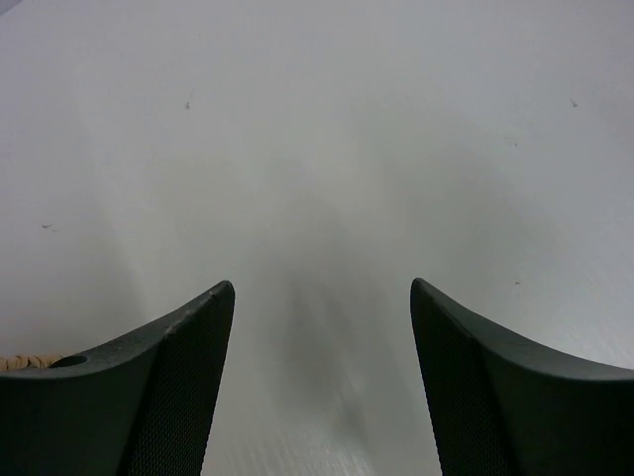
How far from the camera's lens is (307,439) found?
0.623 feet

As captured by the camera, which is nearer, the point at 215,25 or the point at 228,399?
the point at 228,399

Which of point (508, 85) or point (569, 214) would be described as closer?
point (569, 214)

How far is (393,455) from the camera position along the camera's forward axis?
17.9 cm

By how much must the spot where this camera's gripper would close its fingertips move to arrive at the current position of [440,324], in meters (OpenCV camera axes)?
(0.035, 0.006, -0.038)

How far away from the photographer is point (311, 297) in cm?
20.8

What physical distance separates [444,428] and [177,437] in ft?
0.234

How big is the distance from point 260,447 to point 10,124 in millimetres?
317

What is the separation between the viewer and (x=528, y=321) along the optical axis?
0.178 meters

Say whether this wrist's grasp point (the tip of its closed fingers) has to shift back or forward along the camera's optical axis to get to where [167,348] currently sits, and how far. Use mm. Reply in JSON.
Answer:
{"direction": "back", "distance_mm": 61}

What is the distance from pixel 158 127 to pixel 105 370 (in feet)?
0.770

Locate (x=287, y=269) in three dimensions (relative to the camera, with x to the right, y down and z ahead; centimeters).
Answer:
(-1.9, 1.6, 21.5)

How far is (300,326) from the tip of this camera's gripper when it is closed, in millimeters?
63

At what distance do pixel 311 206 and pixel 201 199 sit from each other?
0.072 meters

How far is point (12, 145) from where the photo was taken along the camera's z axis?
0.988 feet

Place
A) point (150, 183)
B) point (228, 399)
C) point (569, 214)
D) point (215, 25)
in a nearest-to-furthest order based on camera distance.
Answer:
point (569, 214), point (228, 399), point (150, 183), point (215, 25)

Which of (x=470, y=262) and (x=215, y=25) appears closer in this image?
(x=470, y=262)

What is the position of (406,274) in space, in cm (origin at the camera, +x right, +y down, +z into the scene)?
(4.3, 1.8, 19.8)

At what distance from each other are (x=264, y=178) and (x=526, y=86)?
15.4cm

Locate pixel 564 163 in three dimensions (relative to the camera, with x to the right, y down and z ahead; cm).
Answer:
(12.0, -3.8, 19.1)

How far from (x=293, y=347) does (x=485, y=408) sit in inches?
5.29

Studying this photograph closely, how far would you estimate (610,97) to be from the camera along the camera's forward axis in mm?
193

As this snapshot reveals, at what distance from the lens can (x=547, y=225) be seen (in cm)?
18.6

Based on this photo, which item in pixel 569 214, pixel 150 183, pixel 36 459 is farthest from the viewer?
pixel 150 183

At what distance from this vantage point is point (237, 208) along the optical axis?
23.3 cm

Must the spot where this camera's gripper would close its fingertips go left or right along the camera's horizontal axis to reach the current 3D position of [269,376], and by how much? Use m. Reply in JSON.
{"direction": "left", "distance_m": 0.026}

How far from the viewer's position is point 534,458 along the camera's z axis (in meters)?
0.066
